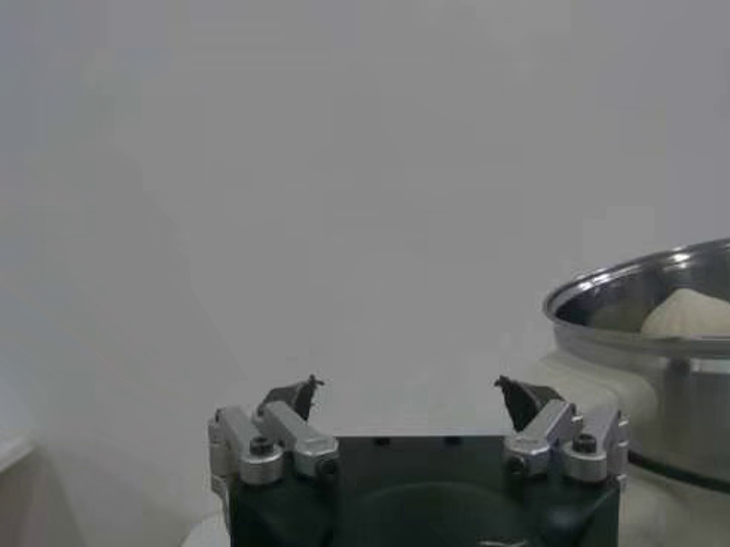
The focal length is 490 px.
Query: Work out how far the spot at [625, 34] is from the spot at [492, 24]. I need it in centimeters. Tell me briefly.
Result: Just about 16.8 cm.
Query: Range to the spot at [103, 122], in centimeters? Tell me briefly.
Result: 59.4 cm from the camera.
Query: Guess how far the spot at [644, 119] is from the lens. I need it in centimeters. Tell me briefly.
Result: Maybe 60.9 cm.
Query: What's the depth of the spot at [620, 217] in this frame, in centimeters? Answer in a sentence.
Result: I'd estimate 62.6 cm.
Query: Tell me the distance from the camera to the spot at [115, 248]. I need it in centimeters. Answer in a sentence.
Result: The camera is 61.4 cm from the spot at [115, 248].
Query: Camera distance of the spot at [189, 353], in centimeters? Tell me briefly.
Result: Roughly 63.4 cm from the viewpoint.
